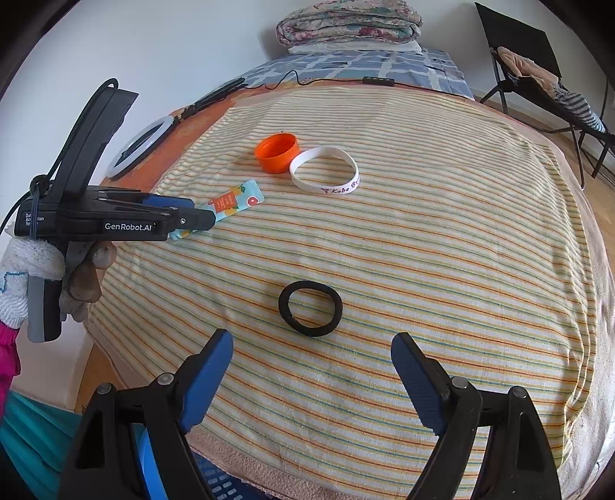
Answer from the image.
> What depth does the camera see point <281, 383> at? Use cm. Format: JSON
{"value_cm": 13.6}
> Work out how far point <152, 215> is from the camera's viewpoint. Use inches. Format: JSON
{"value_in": 5.0}
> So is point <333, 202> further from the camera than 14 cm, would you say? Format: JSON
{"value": true}
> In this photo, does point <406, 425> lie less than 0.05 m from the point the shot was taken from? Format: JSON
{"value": false}
